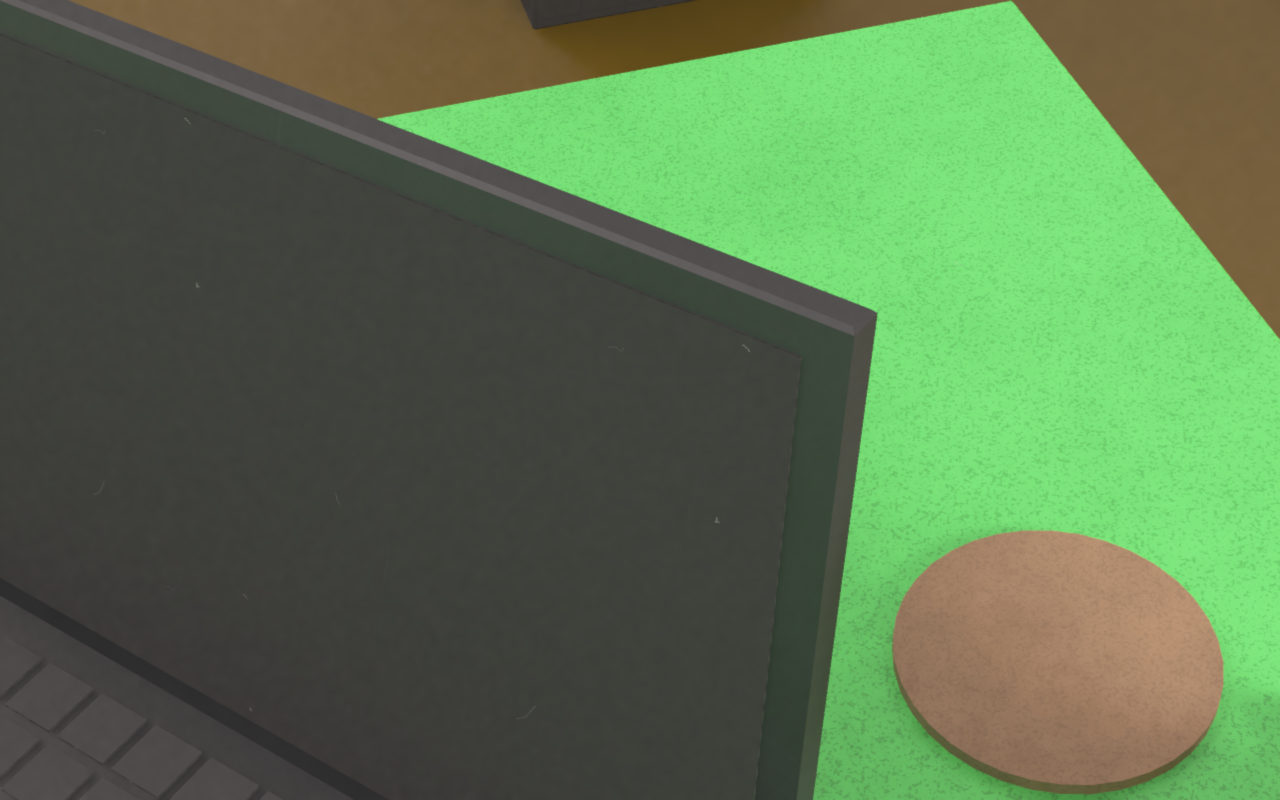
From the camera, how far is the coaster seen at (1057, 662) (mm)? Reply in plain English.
I'd estimate 513 millimetres.
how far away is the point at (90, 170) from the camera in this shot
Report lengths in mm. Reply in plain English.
The depth is 407 millimetres.
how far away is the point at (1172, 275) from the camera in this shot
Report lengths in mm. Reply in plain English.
The depth is 631 millimetres.
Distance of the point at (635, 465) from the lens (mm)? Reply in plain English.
Estimated at 358 millimetres.
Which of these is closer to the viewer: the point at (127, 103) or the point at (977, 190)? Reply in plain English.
The point at (127, 103), by the look of it.
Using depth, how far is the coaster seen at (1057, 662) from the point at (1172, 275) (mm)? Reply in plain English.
Around 173 millimetres, point to point.
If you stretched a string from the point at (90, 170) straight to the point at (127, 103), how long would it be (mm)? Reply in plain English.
About 25 millimetres.
